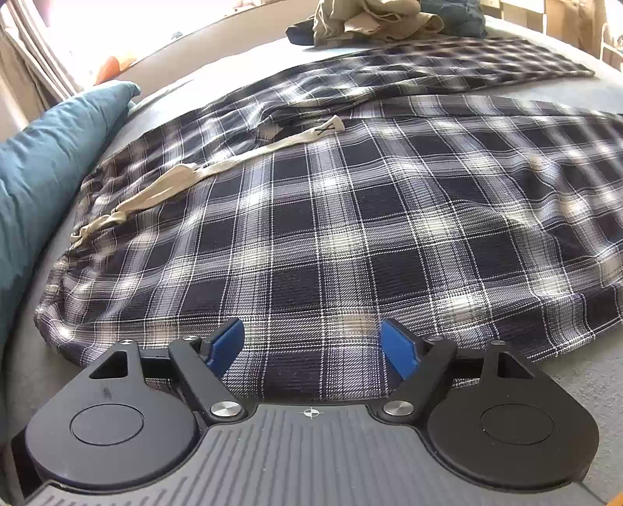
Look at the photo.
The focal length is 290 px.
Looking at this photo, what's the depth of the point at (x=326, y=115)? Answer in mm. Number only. 283
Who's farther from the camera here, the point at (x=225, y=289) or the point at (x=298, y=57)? point at (x=298, y=57)
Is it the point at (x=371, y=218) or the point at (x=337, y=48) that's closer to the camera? point at (x=371, y=218)
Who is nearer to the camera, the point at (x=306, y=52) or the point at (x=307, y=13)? point at (x=306, y=52)
